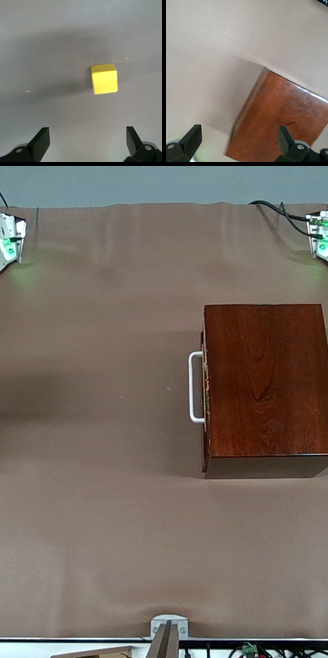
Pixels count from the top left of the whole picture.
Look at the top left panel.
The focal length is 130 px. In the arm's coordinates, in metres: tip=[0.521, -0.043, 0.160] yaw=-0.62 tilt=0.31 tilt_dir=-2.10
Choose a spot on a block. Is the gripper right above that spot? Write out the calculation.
Block: pixel (104, 78)
Spot straight below the gripper: (89, 78)
Gap right in the picture ≈ 0.032 m
Gap up in the picture ≈ 0.022 m
Picture right, in the arm's axes = (cos(yaw), sin(yaw)) = (cos(-0.62), sin(-0.62)) = (0.814, -0.581)
Picture up, in the arm's axes = (-sin(yaw), cos(yaw)) = (0.581, 0.814)
Move = gap right × picture right + gap up × picture up = 0.032 × (0.814, -0.581) + 0.022 × (0.581, 0.814) = (0.039, -0.001) m
New position = tip + move = (0.521, -0.043) + (0.039, -0.001) = (0.560, -0.044) m
Length of the move = √(0.039² + (-0.001)²) = 0.039 m
Lined up (within 0.02 m)? 0.039 ≥ 0.02, so no
